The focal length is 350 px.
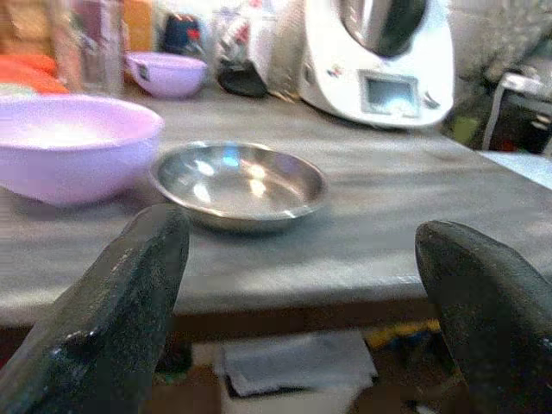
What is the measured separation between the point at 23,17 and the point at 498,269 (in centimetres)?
78.4

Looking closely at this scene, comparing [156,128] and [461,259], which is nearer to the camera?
[461,259]

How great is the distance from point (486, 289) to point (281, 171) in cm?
29.8

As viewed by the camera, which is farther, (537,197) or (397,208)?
(537,197)

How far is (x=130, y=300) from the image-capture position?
64 millimetres

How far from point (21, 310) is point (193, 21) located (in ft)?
2.203

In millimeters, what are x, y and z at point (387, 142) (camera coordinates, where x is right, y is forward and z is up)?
(183, 579, 106)

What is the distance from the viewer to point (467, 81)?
87.4 cm

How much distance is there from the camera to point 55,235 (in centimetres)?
25.4

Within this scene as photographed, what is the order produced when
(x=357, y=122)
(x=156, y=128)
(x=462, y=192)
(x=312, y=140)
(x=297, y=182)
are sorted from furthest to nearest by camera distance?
(x=357, y=122) > (x=312, y=140) > (x=462, y=192) > (x=297, y=182) > (x=156, y=128)

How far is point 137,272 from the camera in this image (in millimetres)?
67

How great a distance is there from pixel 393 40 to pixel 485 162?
0.268 meters

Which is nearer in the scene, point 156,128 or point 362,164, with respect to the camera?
point 156,128

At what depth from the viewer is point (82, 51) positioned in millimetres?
432

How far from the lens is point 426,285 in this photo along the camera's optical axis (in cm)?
9.5

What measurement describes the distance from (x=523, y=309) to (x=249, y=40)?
30.49 inches

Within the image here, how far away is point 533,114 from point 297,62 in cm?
51.3

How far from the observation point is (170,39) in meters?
0.706

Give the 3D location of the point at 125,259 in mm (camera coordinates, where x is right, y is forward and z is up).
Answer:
(-30, 69, -10)

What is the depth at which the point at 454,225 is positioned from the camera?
0.301ft

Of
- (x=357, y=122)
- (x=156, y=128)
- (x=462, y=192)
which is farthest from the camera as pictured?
(x=357, y=122)

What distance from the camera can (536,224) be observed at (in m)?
0.376

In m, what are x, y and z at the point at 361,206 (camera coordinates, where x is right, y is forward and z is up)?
(0.086, 0.358, 0.000)
